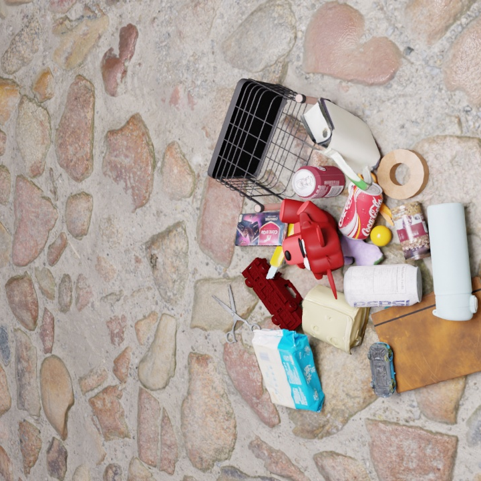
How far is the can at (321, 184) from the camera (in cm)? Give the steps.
Opposite edges: (291, 182), (345, 182)
Actual size ≈ 10.6 cm
Apparent size = 345 − 291 = 54 px
Focal length ≈ 610 px
Depth = focal length × actual size ÷ apparent size = 610 × 10.6 ÷ 54 = 119.7 cm
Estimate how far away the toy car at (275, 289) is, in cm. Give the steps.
Opposite edges: (253, 260), (299, 326)
Actual size ≈ 17.2 cm
Apparent size = √((299 − 253)² + (326 − 260)²) = 80 px
Depth = focal length × actual size ÷ apparent size = 610 × 17.2 ÷ 80 = 131.2 cm
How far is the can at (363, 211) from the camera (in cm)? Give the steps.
Opposite edges: (372, 183), (355, 239)
Actual size ≈ 11.2 cm
Apparent size = √((372 − 355)² + (239 − 183)²) = 59 px
Depth = focal length × actual size ÷ apparent size = 610 × 11.2 ÷ 59 = 115.8 cm
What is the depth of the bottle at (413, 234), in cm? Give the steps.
Opposite edges: (404, 203), (419, 259)
Actual size ≈ 10.8 cm
Apparent size = √((419 − 404)² + (259 − 203)²) = 58 px
Depth = focal length × actual size ÷ apparent size = 610 × 10.8 ÷ 58 = 113.6 cm
